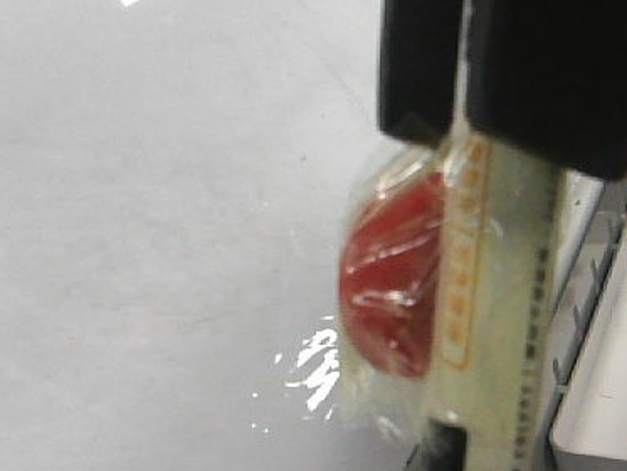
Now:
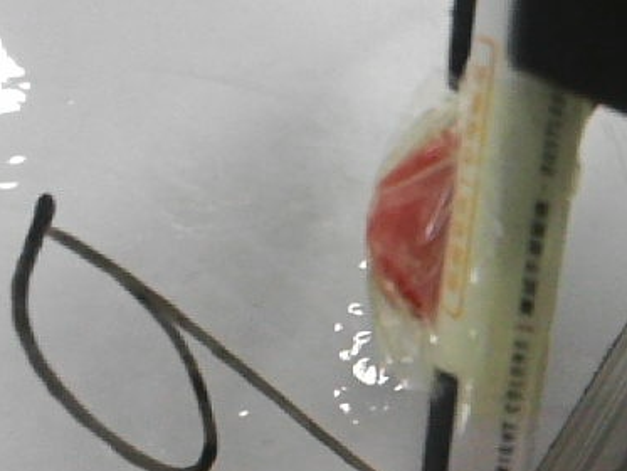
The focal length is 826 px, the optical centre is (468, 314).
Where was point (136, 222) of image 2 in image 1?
out of view
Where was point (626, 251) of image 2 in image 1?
hidden
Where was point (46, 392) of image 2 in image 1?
out of view
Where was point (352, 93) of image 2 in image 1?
[147, 135]
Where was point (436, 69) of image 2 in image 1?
[240, 97]
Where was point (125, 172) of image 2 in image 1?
out of view
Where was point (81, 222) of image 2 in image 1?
out of view
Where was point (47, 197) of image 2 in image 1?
out of view
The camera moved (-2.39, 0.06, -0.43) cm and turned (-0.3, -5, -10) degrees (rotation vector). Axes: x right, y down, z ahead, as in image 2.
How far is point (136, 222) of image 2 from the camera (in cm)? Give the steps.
Same point in image 1: out of view, so can't triangulate
Estimated depth ≈ 18.6 cm
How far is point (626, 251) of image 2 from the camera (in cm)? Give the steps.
Same point in image 1: hidden, so can't triangulate
Estimated depth ≈ 26.8 cm
